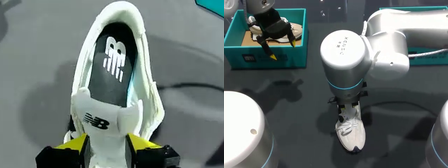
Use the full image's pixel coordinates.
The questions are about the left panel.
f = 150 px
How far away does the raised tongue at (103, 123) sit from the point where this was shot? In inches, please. 4.7 inches.
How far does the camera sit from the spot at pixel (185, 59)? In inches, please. 10.5 inches.
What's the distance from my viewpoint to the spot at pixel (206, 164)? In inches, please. 9.3 inches.
